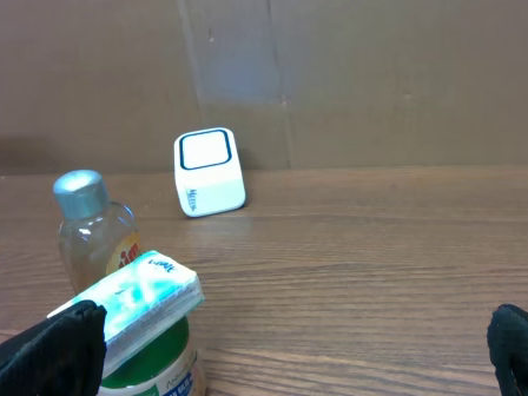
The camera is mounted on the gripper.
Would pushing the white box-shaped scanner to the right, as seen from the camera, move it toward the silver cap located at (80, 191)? no
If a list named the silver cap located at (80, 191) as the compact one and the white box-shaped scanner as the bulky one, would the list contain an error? no
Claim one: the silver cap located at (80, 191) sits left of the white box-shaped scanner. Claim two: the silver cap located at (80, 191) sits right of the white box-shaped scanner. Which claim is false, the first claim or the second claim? the second claim
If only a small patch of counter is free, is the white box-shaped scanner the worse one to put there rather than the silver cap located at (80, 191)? yes
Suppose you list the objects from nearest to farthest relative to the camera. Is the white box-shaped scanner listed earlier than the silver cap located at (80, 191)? no
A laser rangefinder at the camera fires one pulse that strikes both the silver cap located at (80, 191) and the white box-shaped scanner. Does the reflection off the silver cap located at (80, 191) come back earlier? yes
